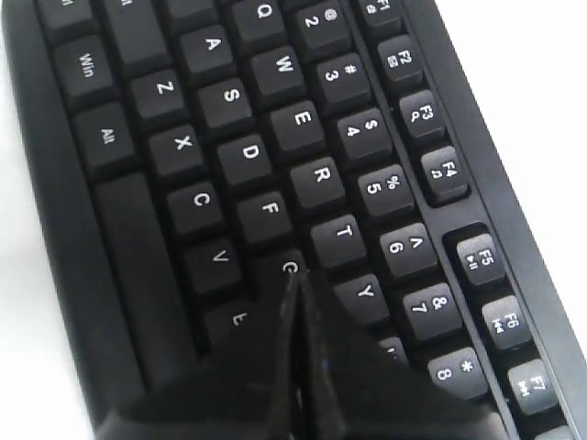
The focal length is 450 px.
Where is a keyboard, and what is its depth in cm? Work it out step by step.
Pixel: (223, 147)
Edge pixels: (41, 220), (524, 220)
Size in the image = 524 - 41 = 483 px
True size: about 15.4 cm
Depth = focal length * true size / size in the image = 450 * 15.4 / 483 = 14.3 cm
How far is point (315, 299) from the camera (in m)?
0.097
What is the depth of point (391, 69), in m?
0.146
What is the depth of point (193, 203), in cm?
14.1
